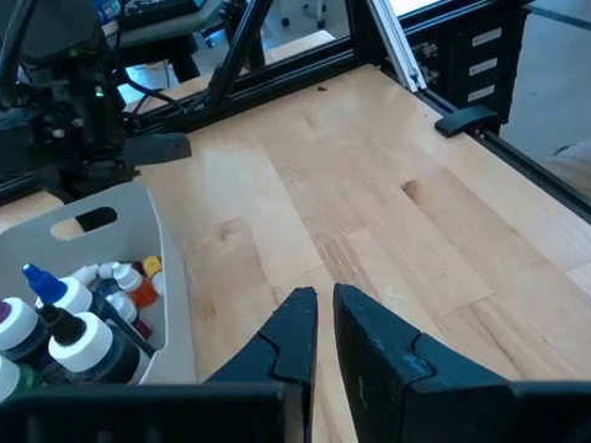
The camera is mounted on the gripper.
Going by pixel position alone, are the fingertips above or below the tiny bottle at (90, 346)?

above

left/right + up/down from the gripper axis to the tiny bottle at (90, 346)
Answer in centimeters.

left: 10.8, down: 7.0

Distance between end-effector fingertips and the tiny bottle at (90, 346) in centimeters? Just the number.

14.6

